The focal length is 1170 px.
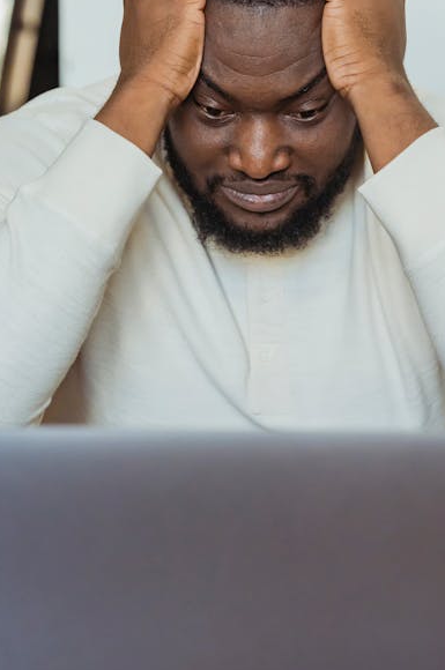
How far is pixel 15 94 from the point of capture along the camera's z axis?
2.60 meters

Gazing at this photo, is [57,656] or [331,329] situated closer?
[57,656]

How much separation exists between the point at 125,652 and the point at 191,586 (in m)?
0.05

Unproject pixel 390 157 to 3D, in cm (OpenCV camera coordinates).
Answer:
(17, -18, 118)

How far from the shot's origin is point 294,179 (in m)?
1.36

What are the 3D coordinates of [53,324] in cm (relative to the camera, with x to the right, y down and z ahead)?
(-17, -1, 115)

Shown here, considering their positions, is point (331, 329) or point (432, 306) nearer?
point (432, 306)

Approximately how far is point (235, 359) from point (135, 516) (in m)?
0.87

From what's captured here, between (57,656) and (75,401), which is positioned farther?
(75,401)

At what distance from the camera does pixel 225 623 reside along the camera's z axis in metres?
0.57

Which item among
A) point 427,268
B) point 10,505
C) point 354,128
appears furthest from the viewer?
point 354,128

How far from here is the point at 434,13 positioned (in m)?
2.16

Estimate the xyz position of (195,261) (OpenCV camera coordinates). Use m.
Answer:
(-0.03, -0.09, 1.46)

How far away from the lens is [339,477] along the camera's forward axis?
565 mm

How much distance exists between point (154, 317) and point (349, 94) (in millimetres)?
378

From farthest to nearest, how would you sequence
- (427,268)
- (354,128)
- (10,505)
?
(354,128)
(427,268)
(10,505)

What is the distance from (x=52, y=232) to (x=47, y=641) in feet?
2.01

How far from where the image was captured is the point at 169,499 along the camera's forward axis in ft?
1.84

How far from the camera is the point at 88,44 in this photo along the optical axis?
2225 millimetres

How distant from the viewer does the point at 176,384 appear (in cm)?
144

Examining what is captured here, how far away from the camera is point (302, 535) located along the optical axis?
1.86 ft

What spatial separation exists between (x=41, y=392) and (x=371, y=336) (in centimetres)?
44

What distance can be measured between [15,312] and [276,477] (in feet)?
2.09
